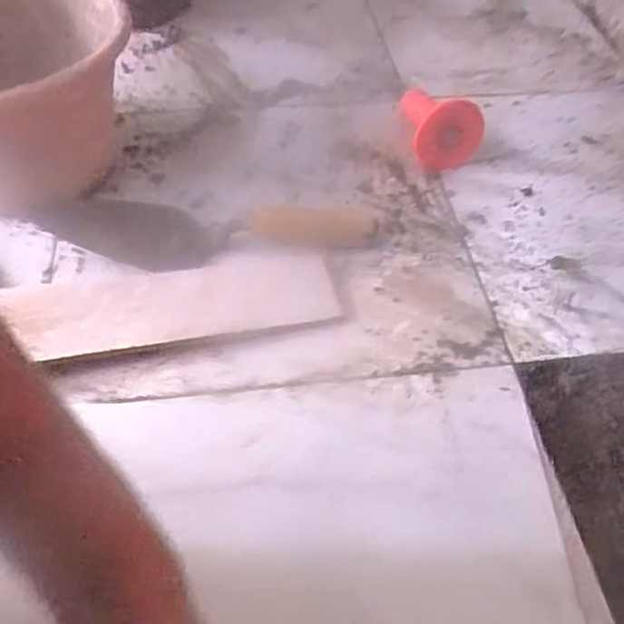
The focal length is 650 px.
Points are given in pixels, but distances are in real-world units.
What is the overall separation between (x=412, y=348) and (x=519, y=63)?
20.71 inches

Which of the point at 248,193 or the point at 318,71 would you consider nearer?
the point at 248,193

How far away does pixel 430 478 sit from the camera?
480 millimetres

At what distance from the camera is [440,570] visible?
1.428 feet

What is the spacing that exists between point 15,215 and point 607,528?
59.0 centimetres

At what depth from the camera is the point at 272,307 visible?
583 mm

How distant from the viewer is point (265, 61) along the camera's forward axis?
88.8 centimetres

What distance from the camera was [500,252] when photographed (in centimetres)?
64.9

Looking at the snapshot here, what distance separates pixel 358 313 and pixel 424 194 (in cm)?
18.6

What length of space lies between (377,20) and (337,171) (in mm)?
364

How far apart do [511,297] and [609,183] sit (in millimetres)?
229

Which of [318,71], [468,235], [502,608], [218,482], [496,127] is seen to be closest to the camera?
[502,608]

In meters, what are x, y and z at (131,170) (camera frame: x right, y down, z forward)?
(-0.200, -0.157, 0.718)

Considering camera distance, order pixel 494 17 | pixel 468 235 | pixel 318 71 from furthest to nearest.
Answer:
pixel 494 17 > pixel 318 71 > pixel 468 235

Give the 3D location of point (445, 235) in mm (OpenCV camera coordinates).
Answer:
(137, -78, 663)

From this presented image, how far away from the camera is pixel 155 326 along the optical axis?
0.537 m

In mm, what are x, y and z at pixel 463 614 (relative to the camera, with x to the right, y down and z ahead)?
(98, 195, 418)

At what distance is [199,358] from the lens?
54.6 centimetres

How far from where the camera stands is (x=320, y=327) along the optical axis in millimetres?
580

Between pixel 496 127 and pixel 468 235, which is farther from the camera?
pixel 496 127

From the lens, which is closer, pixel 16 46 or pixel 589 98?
pixel 16 46

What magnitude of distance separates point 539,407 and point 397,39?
23.36 inches

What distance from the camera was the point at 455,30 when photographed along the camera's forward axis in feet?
3.047
